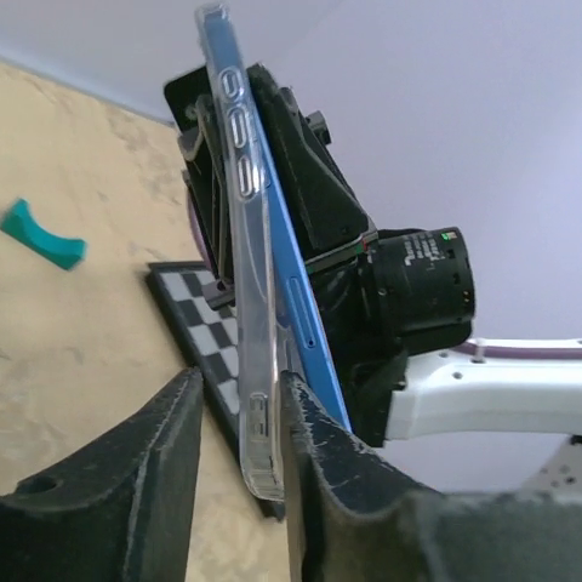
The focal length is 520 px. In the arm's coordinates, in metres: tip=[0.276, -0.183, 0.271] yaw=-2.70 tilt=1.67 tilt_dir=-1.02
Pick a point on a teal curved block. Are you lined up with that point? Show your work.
Teal curved block: at (61, 249)
Spot straight below the gripper: (239, 381)
Error right in the picture: about 0.003 m
Error up in the picture: about 0.311 m
Picture right, in the arm's axes = (cos(yaw), sin(yaw)) = (cos(-2.70), sin(-2.70)) = (-0.904, -0.427)
Picture up, in the arm's axes = (-sin(yaw), cos(yaw)) = (0.427, -0.904)
Move = error right * picture right + error up * picture up = 0.003 * (-0.904, -0.427) + 0.311 * (0.427, -0.904) = (0.130, -0.282) m
Target = tip + move = (0.276, -0.183) + (0.130, -0.282) = (0.406, -0.465) m
Distance to move = sqrt(0.130^2 + (-0.282)^2) = 0.311 m
Lined up (within 0.02 m)? 0.311 >= 0.02, so no
